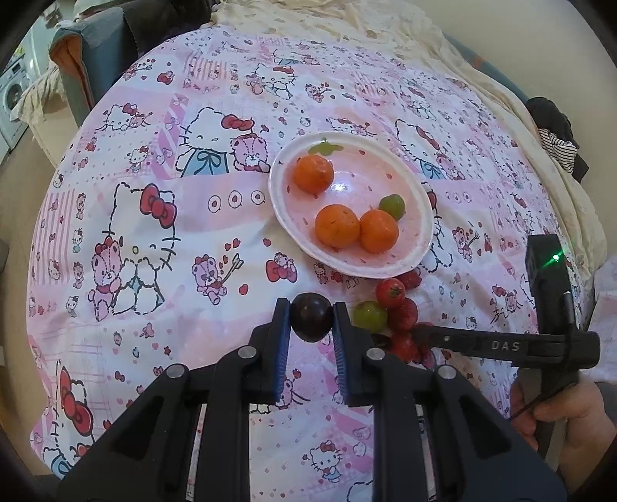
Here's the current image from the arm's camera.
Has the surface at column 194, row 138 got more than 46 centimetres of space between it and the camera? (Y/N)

N

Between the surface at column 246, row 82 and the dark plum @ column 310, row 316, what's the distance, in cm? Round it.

39 centimetres

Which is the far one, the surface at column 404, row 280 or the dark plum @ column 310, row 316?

the surface at column 404, row 280

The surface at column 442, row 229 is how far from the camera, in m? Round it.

0.29 metres

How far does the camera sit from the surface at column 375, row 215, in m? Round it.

0.23 metres

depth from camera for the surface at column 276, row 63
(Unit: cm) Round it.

38 centimetres

